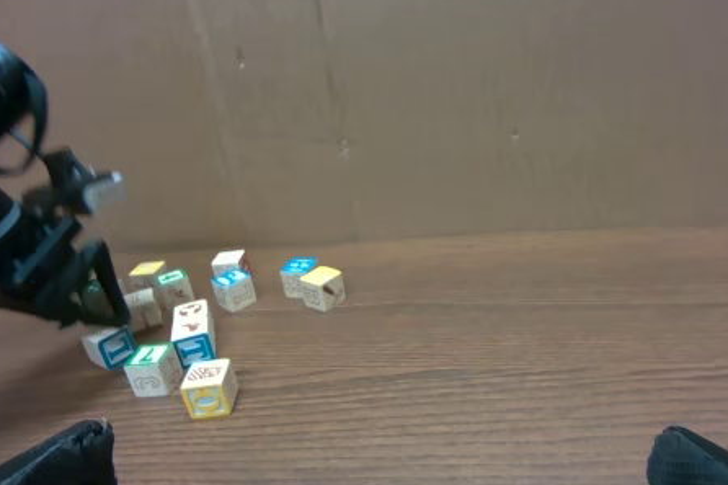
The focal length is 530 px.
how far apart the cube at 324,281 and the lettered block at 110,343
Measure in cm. Roughly 19.2 cm.
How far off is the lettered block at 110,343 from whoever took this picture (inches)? Roughly 18.0 in.
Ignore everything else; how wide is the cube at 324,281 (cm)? Roughly 3.8 cm.
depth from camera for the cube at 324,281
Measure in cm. Roughly 50.1 cm.
